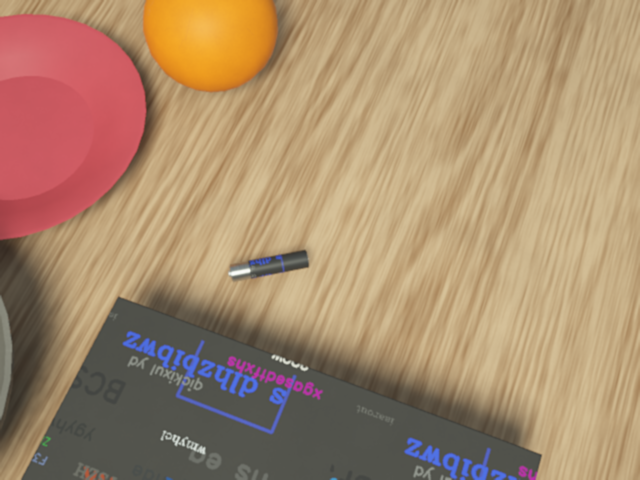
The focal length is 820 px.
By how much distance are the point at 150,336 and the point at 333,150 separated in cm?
17.0

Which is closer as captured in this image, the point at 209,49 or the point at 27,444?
the point at 27,444

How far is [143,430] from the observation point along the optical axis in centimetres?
38.2

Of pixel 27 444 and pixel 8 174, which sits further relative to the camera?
pixel 8 174

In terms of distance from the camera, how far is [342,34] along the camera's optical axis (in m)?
0.543

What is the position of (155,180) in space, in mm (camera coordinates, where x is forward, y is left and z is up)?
(494, 99, 36)

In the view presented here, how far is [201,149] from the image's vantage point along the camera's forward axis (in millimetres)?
504

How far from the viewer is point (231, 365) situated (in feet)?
1.298

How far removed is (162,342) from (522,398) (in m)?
0.190

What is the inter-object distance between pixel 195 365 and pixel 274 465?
6.1 centimetres

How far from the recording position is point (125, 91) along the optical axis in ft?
1.645

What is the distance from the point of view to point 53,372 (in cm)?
44.1

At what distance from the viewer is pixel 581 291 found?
46.3 cm

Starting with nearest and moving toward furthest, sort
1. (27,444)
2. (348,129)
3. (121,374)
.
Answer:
(121,374), (27,444), (348,129)

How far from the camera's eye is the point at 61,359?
0.445m

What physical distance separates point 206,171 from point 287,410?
17.3 cm

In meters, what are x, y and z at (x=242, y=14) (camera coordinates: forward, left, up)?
(0.466, 0.044, 0.128)

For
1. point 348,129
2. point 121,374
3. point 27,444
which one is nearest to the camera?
point 121,374

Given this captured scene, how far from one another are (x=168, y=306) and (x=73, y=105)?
14.9 centimetres

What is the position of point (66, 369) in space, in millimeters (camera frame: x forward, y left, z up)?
(442, 136, -70)

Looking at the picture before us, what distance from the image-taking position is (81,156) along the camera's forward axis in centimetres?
49.6

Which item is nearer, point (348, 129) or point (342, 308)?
point (342, 308)

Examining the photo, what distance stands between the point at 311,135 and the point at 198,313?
0.133 meters
